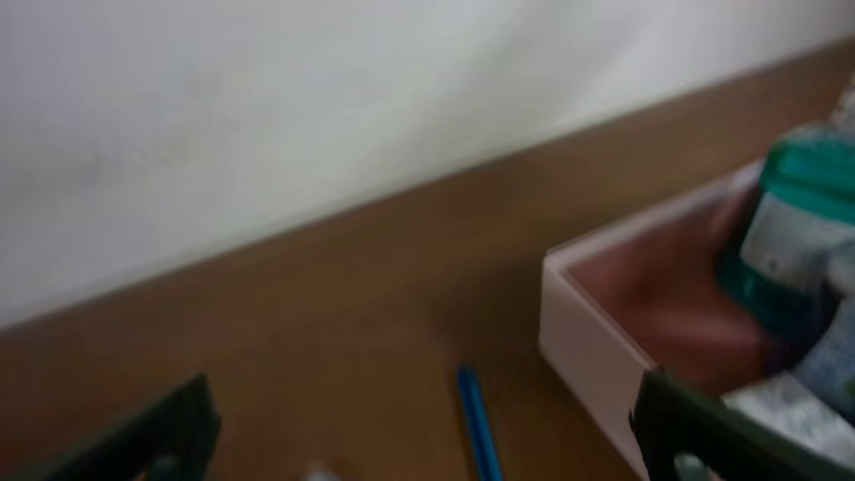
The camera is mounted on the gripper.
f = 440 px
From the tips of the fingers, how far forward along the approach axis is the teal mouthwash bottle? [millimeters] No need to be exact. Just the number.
183
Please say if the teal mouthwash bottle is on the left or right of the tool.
right
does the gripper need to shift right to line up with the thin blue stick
yes
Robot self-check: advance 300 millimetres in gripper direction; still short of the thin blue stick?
no
